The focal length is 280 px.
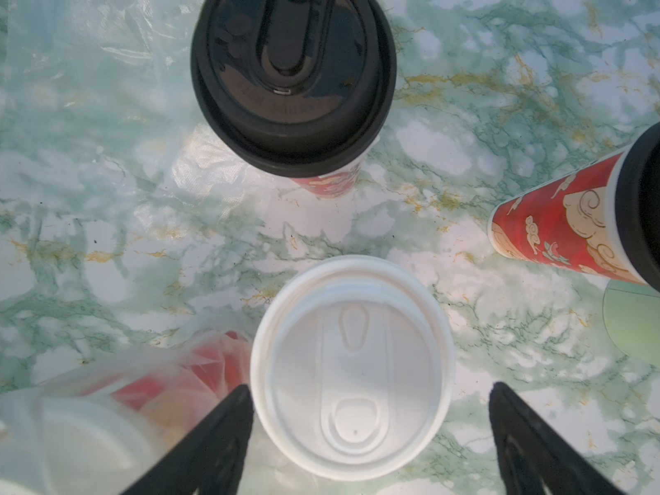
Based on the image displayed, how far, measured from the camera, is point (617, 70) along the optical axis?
27.3 cm

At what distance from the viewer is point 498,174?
279mm

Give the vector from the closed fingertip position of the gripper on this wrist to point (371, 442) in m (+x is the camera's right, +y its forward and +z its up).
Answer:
(0.005, 0.016, -0.024)

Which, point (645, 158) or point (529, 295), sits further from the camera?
point (529, 295)

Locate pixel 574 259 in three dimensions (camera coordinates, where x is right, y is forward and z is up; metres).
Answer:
(0.163, 0.165, -0.008)

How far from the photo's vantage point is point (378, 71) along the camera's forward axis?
115mm

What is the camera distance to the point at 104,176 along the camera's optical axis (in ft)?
0.99

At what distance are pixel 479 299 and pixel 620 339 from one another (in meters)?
0.15

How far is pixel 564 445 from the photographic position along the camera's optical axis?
0.06 m

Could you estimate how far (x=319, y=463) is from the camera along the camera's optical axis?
111mm

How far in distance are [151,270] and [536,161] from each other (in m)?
0.42

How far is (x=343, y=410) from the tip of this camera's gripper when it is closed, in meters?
0.02

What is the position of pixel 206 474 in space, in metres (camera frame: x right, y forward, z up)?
(-0.031, 0.077, -0.055)

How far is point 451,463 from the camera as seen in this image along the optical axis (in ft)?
0.91

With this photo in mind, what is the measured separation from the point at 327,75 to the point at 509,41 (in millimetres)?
299

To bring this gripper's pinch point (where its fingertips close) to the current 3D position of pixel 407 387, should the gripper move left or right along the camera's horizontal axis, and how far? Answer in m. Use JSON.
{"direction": "right", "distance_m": 0.020}

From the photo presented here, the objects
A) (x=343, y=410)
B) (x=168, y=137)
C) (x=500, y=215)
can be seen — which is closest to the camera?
(x=343, y=410)

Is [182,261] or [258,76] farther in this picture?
[182,261]

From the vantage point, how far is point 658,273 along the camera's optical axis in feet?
0.37

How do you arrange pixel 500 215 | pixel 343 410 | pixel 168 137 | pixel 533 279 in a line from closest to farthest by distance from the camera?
1. pixel 343 410
2. pixel 500 215
3. pixel 533 279
4. pixel 168 137

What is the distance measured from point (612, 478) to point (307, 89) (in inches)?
18.06

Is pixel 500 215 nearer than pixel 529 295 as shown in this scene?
Yes

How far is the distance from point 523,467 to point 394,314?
0.188 feet

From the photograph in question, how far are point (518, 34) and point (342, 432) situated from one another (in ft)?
1.29

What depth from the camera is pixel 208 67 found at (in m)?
0.12

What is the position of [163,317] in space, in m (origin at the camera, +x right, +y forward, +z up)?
(-0.162, 0.298, -0.065)

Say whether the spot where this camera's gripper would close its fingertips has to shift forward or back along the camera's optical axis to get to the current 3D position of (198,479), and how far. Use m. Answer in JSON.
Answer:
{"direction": "back", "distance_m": 0.022}
